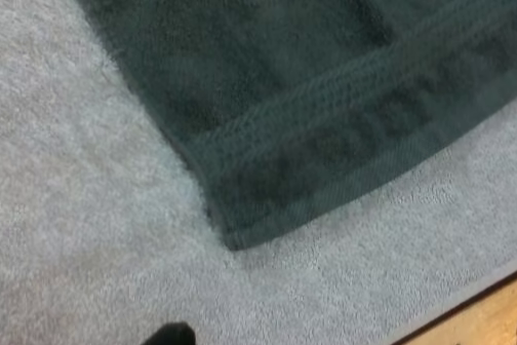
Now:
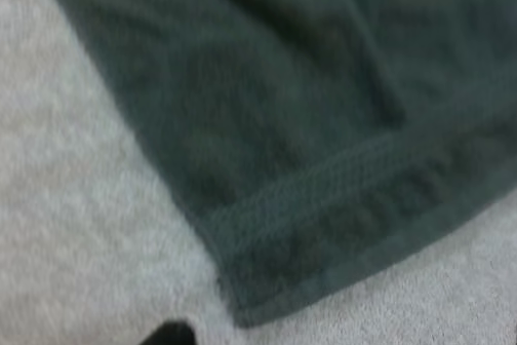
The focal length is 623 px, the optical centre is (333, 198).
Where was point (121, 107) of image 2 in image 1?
[102, 33]
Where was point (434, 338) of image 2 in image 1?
[432, 251]
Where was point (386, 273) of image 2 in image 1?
[381, 190]
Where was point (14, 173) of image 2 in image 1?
[0, 103]
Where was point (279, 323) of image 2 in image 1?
[277, 243]
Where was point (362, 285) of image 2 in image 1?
[358, 203]
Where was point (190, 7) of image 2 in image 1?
out of view
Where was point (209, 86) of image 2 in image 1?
[191, 8]
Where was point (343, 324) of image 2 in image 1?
[340, 242]
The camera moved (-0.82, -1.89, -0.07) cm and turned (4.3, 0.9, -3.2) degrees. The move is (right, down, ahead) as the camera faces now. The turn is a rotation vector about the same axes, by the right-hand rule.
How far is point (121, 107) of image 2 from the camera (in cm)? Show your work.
Match in image 1: (102, 33)
Lens distortion: small
Corrected for the turn = (102, 33) rotated by (-4.3, -0.9, 3.2) degrees = (103, 69)
Shift in y = 69 - 107 = -38 px
Pixels from centre = 69 - 198 = -129 px
Depth = (focal length * move down - pixels from centre * move ahead) / shift = (623 * (-1.89) - (-129) * (-0.07)) / (-38) = (-1177.47 - 9.03) / (-38) = -1186.5 / (-38) = 31.2 cm
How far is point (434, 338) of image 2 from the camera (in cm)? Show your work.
Match in image 1: (432, 251)
Lens distortion: small
Corrected for the turn = (432, 251) rotated by (-4.3, -0.9, 3.2) degrees = (418, 304)
Shift in y = 304 - 338 = -34 px
Pixels from centre = 304 - 198 = 106 px
Depth = (focal length * move down - pixels from centre * move ahead) / shift = (623 * (-1.89) - 106 * (-0.07)) / (-34) = (-1177.47 - (-7.42)) / (-34) = -1170.05 / (-34) = 34.4 cm
